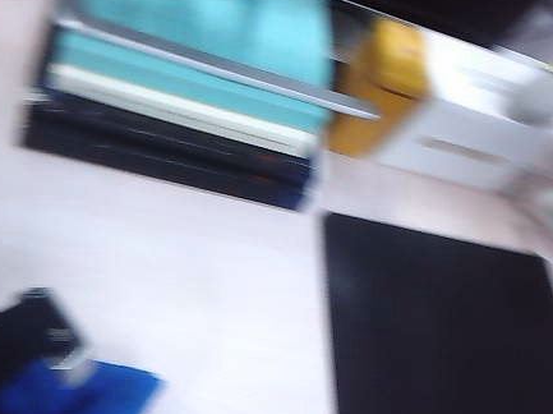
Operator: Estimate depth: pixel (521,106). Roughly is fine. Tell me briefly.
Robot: About 68 cm from the camera.
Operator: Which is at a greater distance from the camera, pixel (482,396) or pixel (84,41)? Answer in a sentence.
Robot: Pixel (482,396) lies farther out.
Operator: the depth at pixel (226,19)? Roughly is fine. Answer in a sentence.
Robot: Its depth is about 58 cm.
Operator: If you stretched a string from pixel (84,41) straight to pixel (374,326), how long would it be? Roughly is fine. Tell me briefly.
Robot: Approximately 39 cm.
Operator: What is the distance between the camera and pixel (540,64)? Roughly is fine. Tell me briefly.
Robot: 73 cm, roughly.
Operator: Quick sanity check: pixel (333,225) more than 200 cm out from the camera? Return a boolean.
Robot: False
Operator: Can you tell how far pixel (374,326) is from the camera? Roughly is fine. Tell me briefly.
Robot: 59 cm from the camera.
